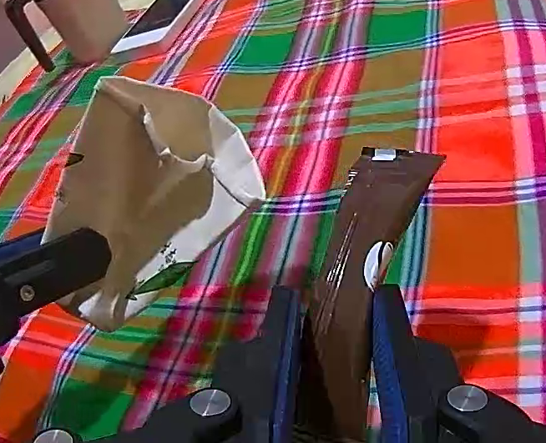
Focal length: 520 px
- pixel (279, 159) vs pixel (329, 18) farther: pixel (329, 18)
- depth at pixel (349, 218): 122 millimeters
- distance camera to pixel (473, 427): 69 millimeters
